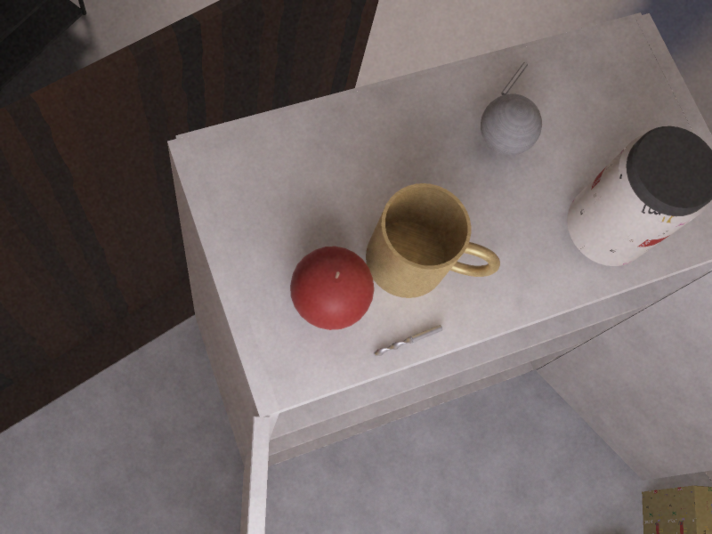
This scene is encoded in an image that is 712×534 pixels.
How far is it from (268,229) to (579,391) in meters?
0.776

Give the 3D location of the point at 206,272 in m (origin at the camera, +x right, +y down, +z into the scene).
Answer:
(-0.143, 0.006, 0.818)

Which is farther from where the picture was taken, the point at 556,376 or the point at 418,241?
the point at 556,376

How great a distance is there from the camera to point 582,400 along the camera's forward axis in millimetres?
1386

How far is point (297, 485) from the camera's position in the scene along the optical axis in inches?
52.74

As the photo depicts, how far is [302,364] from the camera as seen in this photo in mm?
737

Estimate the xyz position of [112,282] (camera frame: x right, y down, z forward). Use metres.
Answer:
(-0.557, 0.036, 1.966)

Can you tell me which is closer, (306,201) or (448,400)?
(306,201)

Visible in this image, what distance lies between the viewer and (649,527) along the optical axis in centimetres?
137.3

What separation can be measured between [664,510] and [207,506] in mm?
705

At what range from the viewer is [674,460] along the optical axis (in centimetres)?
128.0

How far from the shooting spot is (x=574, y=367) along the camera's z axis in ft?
4.347

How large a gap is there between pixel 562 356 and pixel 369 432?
327mm

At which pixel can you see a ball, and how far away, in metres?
(511, 124), 0.776 metres

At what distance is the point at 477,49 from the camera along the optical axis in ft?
8.690

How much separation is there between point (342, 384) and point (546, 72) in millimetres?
379

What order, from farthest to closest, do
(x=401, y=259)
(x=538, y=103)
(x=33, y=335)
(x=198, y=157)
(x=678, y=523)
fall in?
1. (x=33, y=335)
2. (x=678, y=523)
3. (x=538, y=103)
4. (x=198, y=157)
5. (x=401, y=259)

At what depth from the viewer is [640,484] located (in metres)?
1.415
